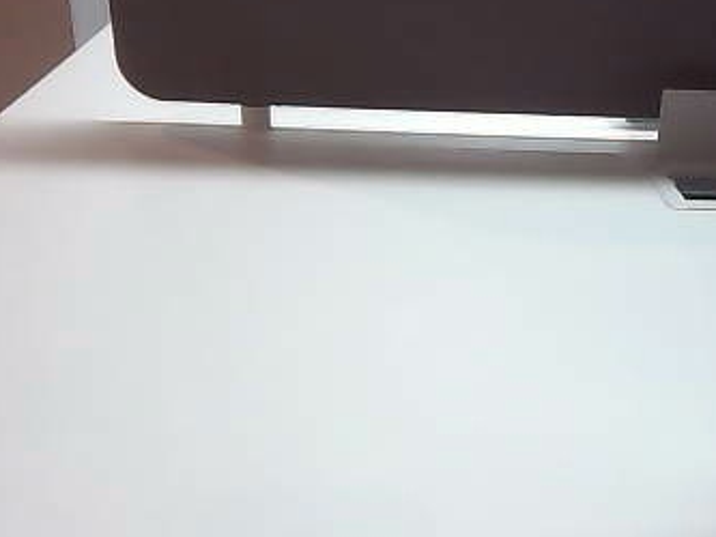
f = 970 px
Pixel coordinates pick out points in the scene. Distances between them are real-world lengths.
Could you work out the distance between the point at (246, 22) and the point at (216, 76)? Around 48 mm
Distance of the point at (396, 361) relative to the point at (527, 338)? Around 72 mm
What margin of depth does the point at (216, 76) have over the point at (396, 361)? Around 301 mm
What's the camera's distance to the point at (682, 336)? Around 492 mm
